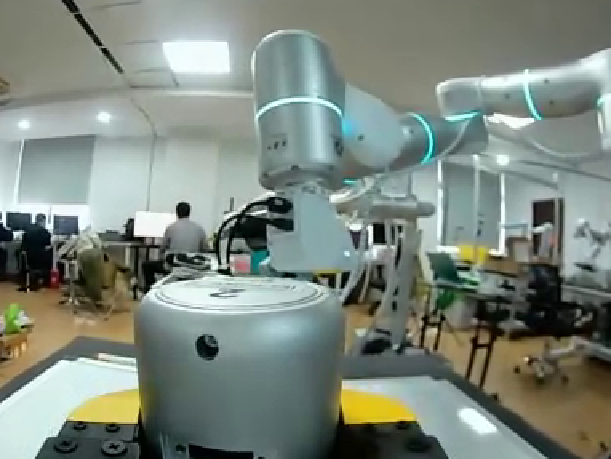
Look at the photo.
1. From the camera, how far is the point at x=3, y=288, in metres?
3.23 meters.
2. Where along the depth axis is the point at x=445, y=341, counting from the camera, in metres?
3.16 meters.
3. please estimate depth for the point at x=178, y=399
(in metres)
0.06 meters.
